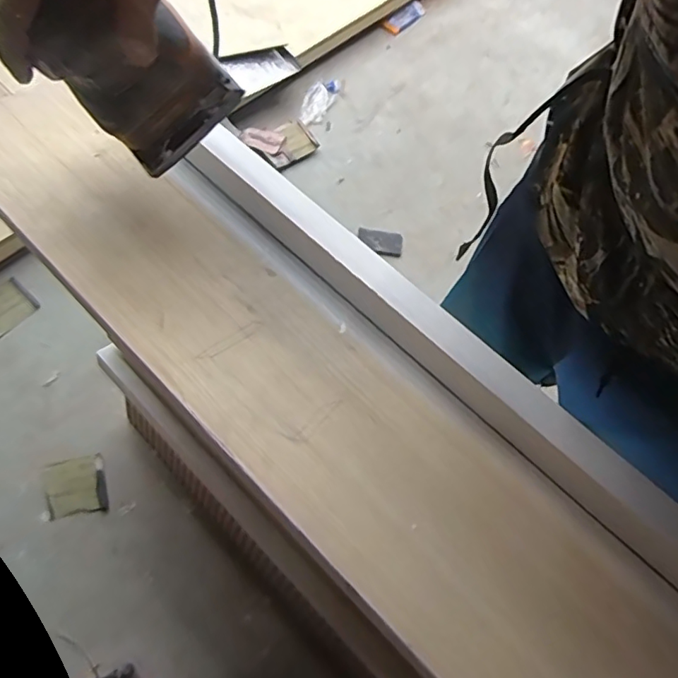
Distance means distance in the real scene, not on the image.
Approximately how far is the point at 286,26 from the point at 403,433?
1.472m

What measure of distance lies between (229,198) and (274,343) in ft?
0.584

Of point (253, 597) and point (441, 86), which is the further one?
point (441, 86)

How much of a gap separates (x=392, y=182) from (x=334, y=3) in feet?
2.043

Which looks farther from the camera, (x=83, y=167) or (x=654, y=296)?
(x=83, y=167)

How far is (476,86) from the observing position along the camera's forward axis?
1.607 meters

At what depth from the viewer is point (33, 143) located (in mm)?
483

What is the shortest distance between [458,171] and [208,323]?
1.186 meters

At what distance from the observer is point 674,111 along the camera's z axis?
0.228 m

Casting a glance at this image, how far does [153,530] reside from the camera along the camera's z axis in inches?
39.94

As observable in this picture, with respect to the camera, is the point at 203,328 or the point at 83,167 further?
the point at 83,167

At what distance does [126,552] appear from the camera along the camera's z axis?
38.75 inches

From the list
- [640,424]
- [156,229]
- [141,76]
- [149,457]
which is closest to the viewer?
[141,76]

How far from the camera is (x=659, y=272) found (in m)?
0.353

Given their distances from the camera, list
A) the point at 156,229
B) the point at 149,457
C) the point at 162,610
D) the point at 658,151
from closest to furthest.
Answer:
the point at 658,151
the point at 156,229
the point at 162,610
the point at 149,457

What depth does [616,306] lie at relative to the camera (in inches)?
16.53

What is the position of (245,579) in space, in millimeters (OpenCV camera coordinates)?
(-177, 454, 992)

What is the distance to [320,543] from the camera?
13.04 inches

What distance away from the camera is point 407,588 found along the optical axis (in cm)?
32.4

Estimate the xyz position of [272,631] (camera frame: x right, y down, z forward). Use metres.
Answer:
(-0.121, 0.532, 0.954)

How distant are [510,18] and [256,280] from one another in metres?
1.739

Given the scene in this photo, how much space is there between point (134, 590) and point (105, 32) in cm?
92.9

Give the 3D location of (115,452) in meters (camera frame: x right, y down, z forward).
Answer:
(-0.449, 0.228, 1.053)
